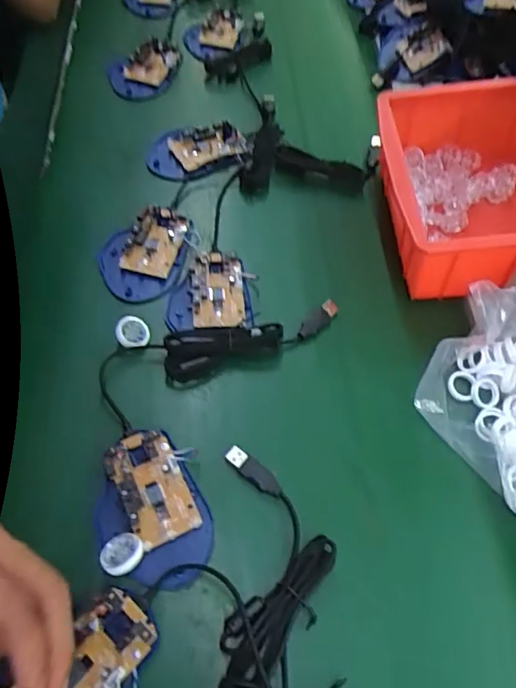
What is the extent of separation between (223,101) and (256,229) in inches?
9.11

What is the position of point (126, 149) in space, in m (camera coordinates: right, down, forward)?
(-0.144, -0.214, 0.584)

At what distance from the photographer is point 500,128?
550 millimetres

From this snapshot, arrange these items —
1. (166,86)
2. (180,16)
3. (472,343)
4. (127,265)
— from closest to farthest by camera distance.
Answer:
(472,343)
(127,265)
(166,86)
(180,16)

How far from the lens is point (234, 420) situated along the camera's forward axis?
42.4cm

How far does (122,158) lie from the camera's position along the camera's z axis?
57.7cm

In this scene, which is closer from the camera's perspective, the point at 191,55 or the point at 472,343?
the point at 472,343

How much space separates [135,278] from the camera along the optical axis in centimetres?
49.0

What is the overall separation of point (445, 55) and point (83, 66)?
46.7cm

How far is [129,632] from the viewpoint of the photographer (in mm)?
325

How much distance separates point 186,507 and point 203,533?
0.072 ft

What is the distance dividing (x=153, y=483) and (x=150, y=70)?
20.75 inches

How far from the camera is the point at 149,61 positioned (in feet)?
2.211

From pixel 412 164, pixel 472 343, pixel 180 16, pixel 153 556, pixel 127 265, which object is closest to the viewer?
pixel 153 556

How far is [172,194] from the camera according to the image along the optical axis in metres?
0.560

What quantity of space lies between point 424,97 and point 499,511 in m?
0.395

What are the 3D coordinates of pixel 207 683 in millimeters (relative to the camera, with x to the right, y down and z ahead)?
(-31, 207, 325)

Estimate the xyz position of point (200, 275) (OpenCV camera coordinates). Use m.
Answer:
(-0.052, -0.062, 0.482)

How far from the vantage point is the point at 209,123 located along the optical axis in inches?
23.80

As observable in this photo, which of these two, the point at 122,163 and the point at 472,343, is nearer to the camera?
the point at 472,343

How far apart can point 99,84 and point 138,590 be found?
1.957ft

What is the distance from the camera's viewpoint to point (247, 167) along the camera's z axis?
56.9 cm

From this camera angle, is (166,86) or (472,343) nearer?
(472,343)
